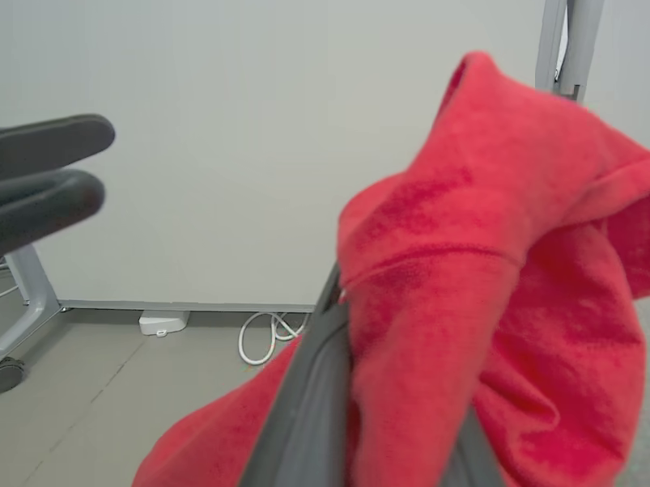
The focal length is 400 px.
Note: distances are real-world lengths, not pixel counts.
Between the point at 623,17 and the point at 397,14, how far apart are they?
321 millimetres

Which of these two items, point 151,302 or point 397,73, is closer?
point 397,73

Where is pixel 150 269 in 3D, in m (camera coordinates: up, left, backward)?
(-0.053, 0.352, -0.856)

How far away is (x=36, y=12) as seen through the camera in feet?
2.103

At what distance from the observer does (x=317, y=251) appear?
2.527ft

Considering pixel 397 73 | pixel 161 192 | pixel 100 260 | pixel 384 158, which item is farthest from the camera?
pixel 100 260

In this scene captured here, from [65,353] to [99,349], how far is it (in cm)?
7.0

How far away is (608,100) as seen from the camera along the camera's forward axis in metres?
0.550

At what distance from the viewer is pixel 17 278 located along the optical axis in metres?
1.032

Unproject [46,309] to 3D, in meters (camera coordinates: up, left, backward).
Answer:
(-0.141, 0.595, -0.918)

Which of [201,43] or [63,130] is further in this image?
[201,43]

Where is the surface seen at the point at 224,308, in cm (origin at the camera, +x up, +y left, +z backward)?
(-13.7, 21.0, -87.4)

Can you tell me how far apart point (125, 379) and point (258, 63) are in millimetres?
639

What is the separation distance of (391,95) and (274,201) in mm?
277

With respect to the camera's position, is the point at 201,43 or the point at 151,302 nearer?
the point at 201,43

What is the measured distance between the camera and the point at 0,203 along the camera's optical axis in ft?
0.389

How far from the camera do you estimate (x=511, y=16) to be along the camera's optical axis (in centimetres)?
52.7

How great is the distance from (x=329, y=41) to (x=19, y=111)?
1.819 ft

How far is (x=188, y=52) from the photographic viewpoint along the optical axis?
0.632 m

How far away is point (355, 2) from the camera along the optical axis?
1.825 feet

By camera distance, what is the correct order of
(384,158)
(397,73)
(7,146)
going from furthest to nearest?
1. (384,158)
2. (397,73)
3. (7,146)

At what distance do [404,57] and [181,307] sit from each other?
668mm

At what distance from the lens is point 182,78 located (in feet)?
2.144
